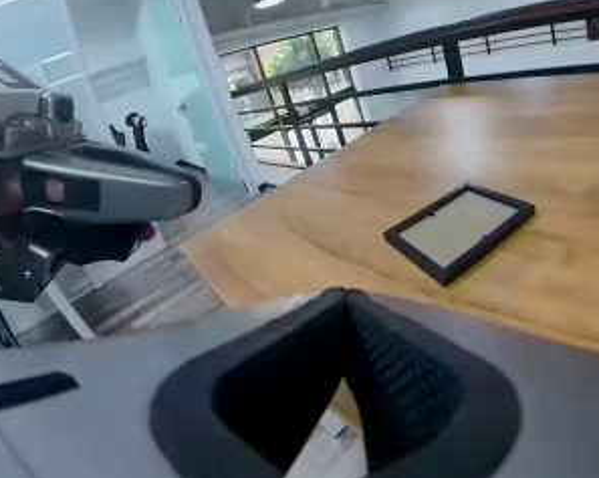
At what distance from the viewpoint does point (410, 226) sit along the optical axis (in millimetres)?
371

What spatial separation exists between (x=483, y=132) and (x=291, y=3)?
5277mm

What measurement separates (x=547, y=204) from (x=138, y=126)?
3.48 metres

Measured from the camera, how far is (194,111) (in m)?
2.77

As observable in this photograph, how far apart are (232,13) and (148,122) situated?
2.46m

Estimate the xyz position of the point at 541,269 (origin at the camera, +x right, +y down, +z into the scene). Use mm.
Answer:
(227, 43, 247)

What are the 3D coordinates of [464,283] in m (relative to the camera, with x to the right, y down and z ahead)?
(0.160, 0.051, 0.282)

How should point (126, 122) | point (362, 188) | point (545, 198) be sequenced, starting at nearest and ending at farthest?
point (545, 198), point (362, 188), point (126, 122)

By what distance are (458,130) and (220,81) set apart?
2.39 metres

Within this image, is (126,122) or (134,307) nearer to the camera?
(134,307)

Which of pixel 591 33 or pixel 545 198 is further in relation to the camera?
pixel 591 33

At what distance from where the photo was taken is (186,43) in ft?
7.25

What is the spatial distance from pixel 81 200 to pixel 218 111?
2625 mm

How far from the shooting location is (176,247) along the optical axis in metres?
2.52

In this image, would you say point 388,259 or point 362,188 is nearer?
point 388,259

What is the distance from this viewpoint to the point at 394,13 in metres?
4.91

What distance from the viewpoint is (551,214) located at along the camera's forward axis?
0.942ft

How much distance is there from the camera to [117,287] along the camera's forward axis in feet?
7.39

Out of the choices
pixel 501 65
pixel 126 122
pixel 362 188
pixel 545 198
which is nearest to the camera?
pixel 545 198

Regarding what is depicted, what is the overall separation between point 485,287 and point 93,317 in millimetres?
2392

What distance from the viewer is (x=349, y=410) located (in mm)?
237

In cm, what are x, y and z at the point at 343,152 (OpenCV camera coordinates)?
(10.5, -20.5, 70.4)

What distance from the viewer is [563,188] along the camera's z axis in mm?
303
